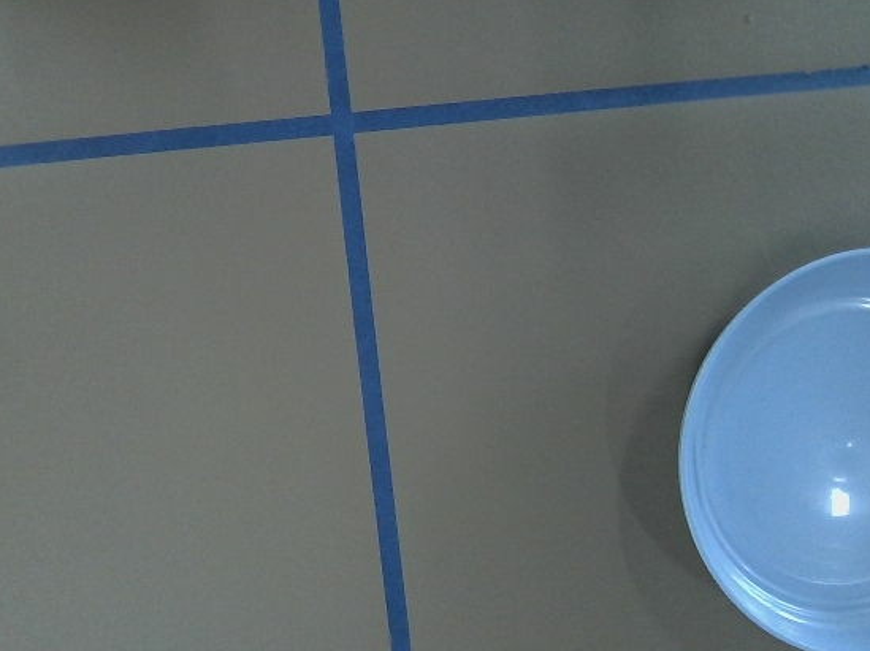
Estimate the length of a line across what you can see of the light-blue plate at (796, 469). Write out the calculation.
Physical size ≈ 17.4 cm
Edges: (776, 281), (776, 637)
Size in pixels = 637 - 281 = 356 px
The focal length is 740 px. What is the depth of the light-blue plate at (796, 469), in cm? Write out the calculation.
Distance from the camera = focal length · physical size / size in pixels = 740 · 17.4 / 356 = 36.2 cm
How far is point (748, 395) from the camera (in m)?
0.372
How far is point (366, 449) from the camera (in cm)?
36.7
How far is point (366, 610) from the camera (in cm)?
37.1
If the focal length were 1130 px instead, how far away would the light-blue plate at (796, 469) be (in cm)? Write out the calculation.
Distance from the camera = focal length · physical size / size in pixels = 1130 · 17.4 / 356 = 55.2 cm
